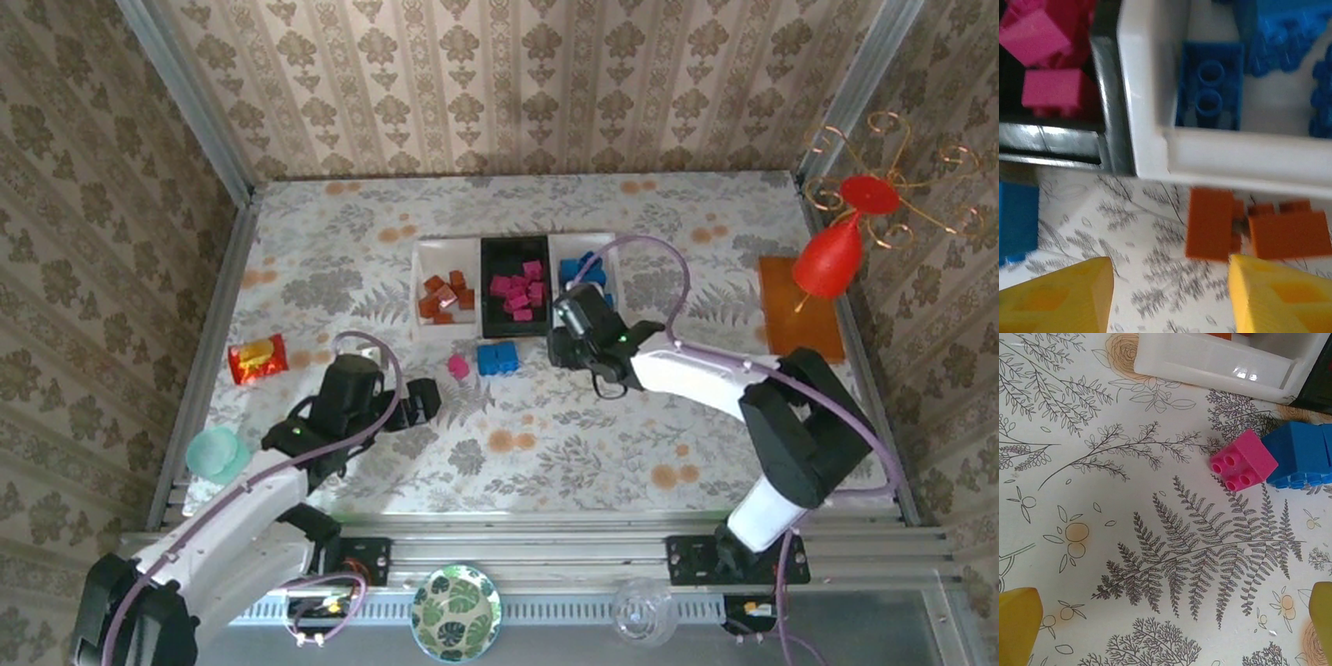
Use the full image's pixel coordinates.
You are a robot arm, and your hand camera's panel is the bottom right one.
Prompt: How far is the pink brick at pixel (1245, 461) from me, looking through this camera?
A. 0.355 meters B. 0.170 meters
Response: B

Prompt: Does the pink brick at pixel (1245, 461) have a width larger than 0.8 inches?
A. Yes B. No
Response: A

